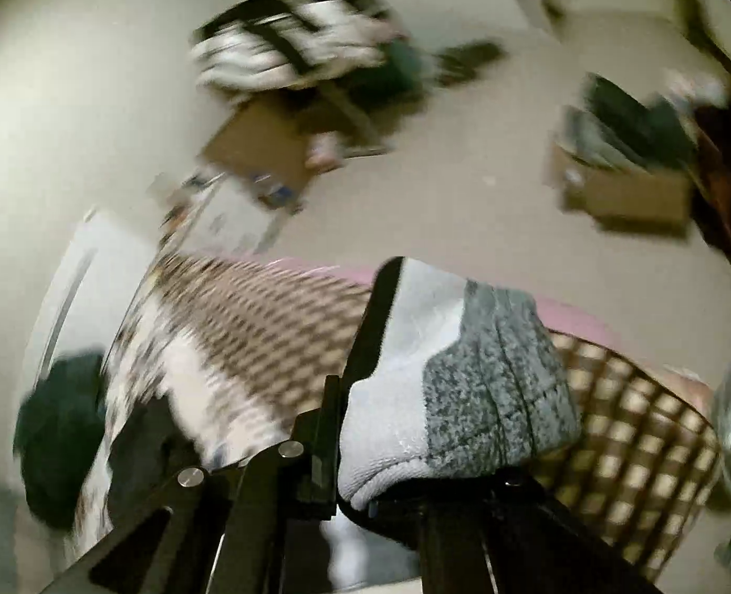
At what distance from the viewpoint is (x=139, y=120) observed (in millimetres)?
1297

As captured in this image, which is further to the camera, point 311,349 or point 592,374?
point 311,349

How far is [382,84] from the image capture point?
168.6 cm

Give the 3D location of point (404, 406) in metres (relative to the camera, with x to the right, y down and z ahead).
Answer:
(0.009, 0.026, 0.074)

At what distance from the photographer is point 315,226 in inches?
57.95

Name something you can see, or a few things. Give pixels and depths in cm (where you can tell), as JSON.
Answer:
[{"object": "dark green cloth", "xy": [64, 429]}, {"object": "flat cardboard sheet", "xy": [263, 150], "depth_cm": 149.1}, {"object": "cover", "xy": [631, 418]}, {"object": "cardboard box", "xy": [626, 193]}]

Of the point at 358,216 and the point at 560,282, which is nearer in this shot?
the point at 560,282

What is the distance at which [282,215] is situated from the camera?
1.707 metres

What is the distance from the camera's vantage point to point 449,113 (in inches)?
52.44

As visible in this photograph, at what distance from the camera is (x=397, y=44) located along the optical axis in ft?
4.712

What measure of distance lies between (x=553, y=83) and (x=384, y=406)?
1.612m

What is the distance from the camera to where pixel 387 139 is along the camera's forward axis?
1521 millimetres

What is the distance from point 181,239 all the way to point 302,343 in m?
1.369

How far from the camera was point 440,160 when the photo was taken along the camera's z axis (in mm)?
1184

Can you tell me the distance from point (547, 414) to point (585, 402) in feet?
0.286

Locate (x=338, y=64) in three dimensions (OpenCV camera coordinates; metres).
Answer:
(-0.107, -1.029, 1.151)

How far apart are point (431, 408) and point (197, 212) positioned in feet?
5.162
